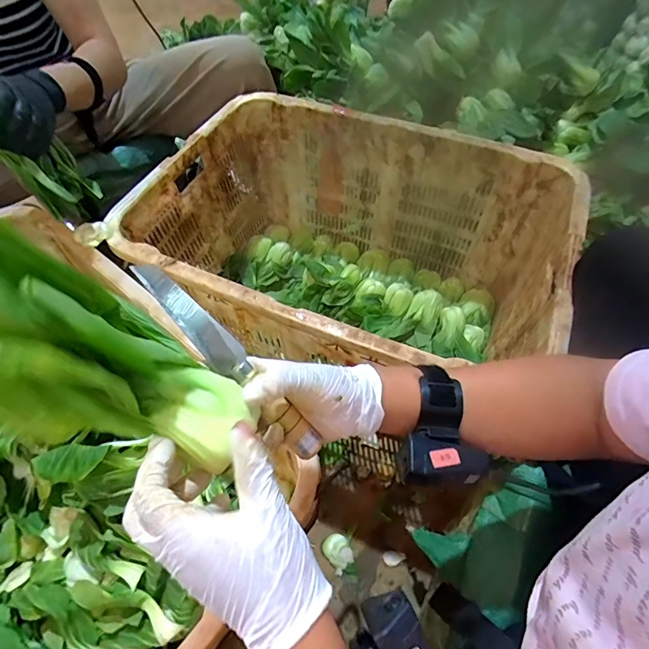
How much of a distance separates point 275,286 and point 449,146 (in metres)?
0.47

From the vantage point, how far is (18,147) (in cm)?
50.0

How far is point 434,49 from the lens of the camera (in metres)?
0.91

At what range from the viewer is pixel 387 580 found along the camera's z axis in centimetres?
67.2

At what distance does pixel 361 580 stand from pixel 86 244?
0.68 m

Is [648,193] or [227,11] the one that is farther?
[227,11]

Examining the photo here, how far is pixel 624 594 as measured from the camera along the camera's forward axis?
233mm

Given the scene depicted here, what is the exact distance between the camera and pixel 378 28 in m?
1.00

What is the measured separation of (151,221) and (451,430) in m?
0.60

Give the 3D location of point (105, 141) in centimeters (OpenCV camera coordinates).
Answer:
(-46.9, -39.3, 86.9)

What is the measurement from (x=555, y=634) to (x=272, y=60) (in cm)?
121.5

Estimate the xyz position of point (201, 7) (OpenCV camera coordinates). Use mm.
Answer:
(-500, -1289, 1649)

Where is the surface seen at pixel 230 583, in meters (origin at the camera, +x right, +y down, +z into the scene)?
(-0.050, 0.138, 0.216)

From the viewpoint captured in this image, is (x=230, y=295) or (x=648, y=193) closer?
(x=230, y=295)

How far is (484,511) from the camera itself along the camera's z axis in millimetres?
512

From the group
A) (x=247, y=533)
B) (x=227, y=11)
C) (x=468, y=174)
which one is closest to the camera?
(x=247, y=533)

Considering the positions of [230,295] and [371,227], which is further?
[371,227]

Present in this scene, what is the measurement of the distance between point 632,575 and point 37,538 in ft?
2.39

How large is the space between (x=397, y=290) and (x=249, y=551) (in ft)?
2.38

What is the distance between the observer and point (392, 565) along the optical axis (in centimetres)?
68.2

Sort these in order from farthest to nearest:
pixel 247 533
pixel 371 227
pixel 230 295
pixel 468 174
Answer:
pixel 371 227 → pixel 468 174 → pixel 230 295 → pixel 247 533

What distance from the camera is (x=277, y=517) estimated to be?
0.23 meters

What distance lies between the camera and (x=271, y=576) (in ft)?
0.71
